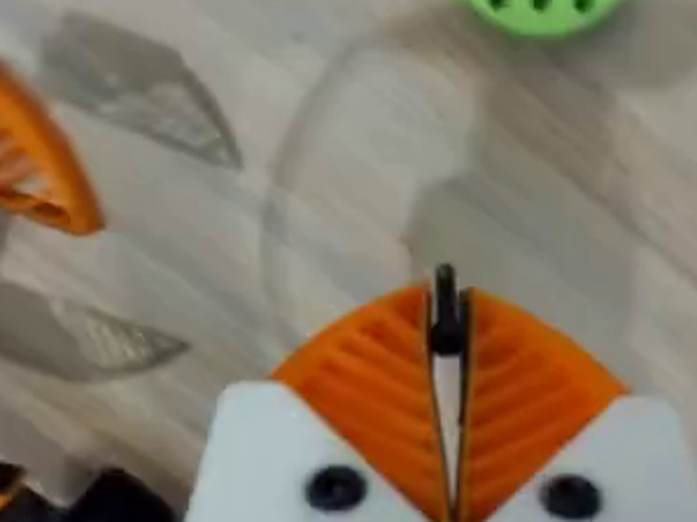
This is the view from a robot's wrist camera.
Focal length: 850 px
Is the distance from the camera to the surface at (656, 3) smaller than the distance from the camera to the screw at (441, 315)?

nope

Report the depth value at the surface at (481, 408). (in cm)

16.0 centimeters

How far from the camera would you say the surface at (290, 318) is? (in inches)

17.5 inches

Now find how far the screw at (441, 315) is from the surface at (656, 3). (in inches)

10.8 inches

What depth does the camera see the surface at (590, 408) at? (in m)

0.159 meters

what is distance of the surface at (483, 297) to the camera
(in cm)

18.1 centimeters

